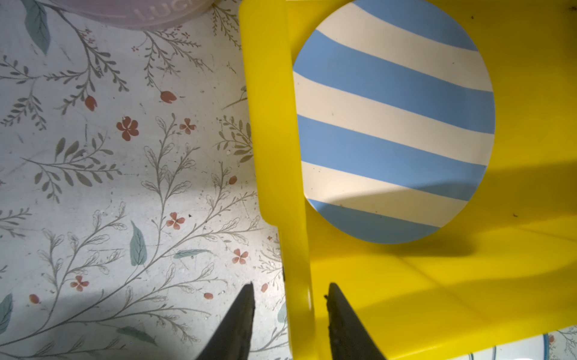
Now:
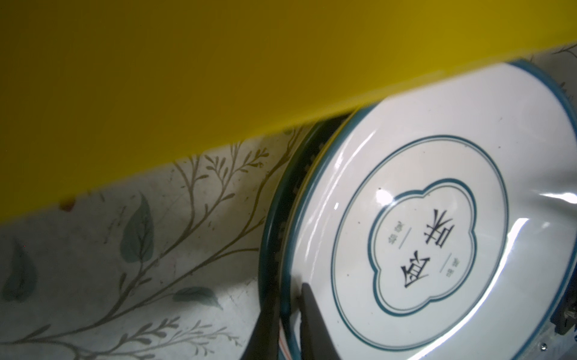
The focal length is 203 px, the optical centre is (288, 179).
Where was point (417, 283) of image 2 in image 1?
out of view
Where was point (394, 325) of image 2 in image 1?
out of view
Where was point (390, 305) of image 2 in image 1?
out of view
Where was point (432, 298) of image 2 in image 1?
out of view
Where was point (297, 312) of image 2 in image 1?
moved
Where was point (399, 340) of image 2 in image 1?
out of view
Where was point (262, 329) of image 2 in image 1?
on the gripper
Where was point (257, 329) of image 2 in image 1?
on the gripper
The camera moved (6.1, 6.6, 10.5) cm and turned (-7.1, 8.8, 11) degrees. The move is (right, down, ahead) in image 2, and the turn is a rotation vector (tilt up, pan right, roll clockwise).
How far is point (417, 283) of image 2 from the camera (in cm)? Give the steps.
Match in image 1: out of view, so can't triangulate
Depth ≈ 12.6 cm
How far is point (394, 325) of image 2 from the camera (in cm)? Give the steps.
Match in image 1: out of view, so can't triangulate
Depth ≈ 12.7 cm
